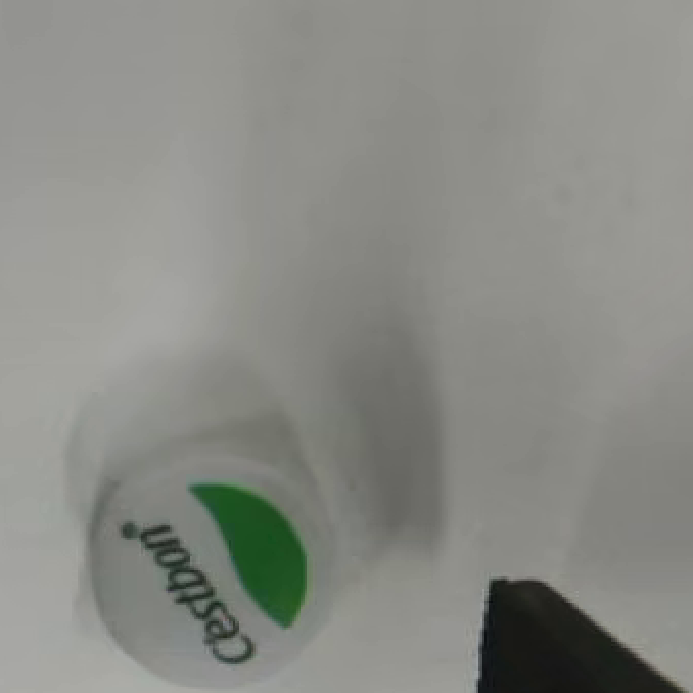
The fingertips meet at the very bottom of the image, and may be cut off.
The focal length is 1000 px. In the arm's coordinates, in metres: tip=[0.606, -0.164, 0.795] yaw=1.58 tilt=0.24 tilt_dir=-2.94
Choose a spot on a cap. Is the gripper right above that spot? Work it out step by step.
Cap: pixel (205, 552)
Going straight down, the gripper lands at: (230, 664)
Gap right in the image ≈ -0.003 m
Gap up in the image ≈ 0.015 m
Image right, in the arm's axes = (cos(yaw), sin(yaw)) = (cos(1.58), sin(1.58)) = (-0.009, 1.000)
Image up, in the arm's axes = (-sin(yaw), cos(yaw)) = (-1.000, -0.009)
Move = gap right × image right + gap up × image up = -0.003 × (-0.009, 1.000) + 0.015 × (-1.000, -0.009) = (-0.015, -0.003) m
Goal = tip + move = (0.606, -0.164) + (-0.015, -0.003) = (0.591, -0.167) m
Distance to move = √((-0.015)² + (-0.003)²) = 0.015 m
Lined up (within 0.02 m)? 0.015 < 0.02, so yes
